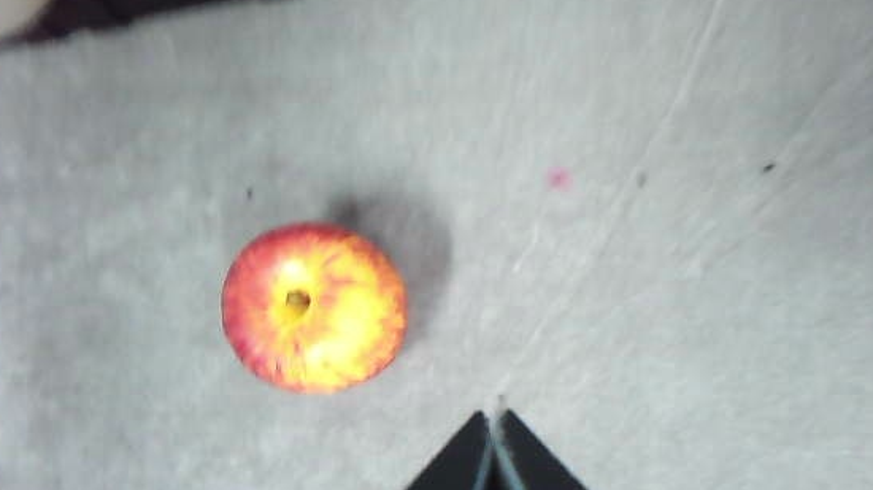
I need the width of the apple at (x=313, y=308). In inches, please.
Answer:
About 3.0 inches
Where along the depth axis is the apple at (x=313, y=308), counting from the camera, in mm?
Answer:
About 292 millimeters
